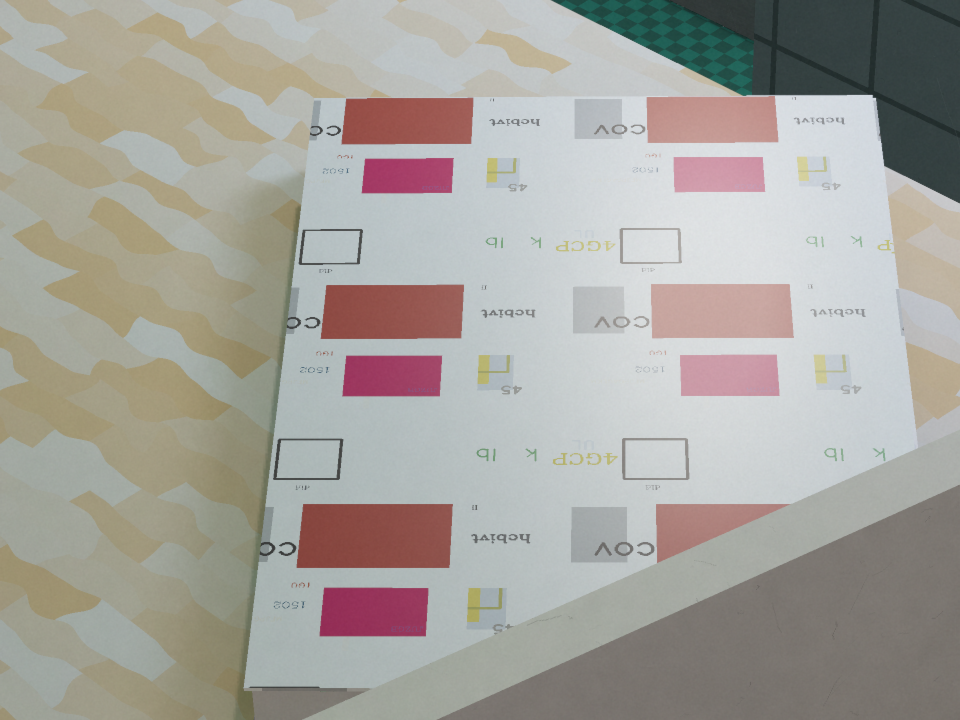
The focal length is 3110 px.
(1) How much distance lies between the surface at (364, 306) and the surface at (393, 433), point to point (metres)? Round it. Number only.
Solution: 0.05
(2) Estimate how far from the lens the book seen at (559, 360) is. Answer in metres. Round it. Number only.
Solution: 0.78
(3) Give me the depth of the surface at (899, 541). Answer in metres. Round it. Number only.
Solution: 0.60
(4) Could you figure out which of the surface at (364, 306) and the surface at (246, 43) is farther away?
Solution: surface at (246, 43)
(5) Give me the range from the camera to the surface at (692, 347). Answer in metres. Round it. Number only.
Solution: 0.79
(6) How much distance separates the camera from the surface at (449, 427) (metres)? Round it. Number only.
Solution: 0.77
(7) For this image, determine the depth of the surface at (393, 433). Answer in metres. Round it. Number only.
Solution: 0.76
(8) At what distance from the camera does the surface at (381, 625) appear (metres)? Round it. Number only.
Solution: 0.71
